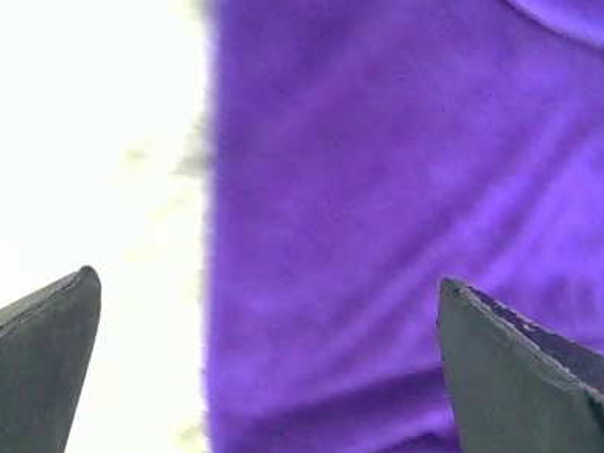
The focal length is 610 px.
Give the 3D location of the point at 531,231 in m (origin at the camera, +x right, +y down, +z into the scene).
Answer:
(0.108, 0.002, 0.288)

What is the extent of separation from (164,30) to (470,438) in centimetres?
16.1

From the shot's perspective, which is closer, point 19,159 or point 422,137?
point 19,159

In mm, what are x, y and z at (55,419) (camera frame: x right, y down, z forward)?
(-50, 39, 122)

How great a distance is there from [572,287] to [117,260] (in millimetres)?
224

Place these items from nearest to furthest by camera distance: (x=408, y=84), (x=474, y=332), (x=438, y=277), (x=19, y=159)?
(x=474, y=332) → (x=19, y=159) → (x=408, y=84) → (x=438, y=277)

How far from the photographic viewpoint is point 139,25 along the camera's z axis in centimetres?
20.4

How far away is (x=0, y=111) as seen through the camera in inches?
7.94

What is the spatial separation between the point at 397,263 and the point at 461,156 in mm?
55

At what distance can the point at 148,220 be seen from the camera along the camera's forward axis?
233mm

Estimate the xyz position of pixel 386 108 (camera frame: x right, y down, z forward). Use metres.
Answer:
(0.034, -0.047, 0.241)

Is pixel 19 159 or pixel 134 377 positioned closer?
pixel 19 159

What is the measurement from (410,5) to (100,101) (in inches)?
4.69

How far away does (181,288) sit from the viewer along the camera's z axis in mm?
248

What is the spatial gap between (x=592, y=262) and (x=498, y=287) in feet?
0.176

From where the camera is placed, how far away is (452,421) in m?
0.325

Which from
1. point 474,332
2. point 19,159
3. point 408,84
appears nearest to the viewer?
point 474,332

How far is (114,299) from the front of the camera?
0.242m

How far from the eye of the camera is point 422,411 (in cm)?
31.5

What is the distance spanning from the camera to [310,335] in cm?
27.5

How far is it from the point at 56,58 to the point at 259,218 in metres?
0.095

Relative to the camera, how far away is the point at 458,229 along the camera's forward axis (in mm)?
275

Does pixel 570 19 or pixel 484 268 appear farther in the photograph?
pixel 484 268
